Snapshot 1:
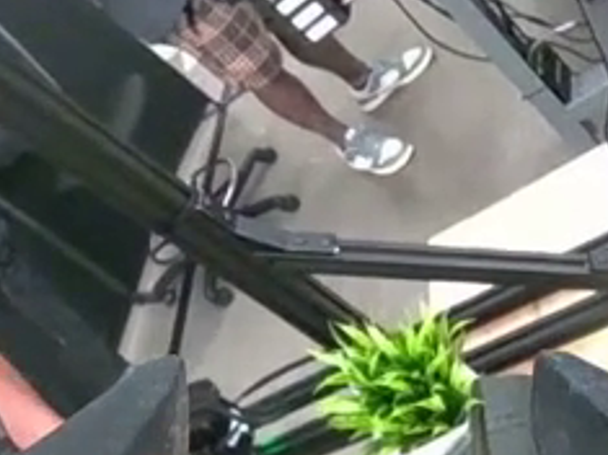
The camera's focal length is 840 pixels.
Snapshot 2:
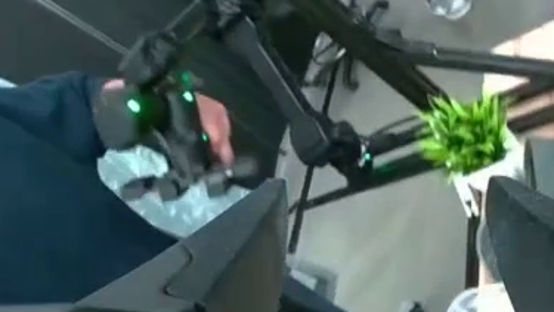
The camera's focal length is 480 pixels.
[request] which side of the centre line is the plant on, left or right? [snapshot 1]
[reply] Right.
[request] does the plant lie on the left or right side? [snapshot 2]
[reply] Right.
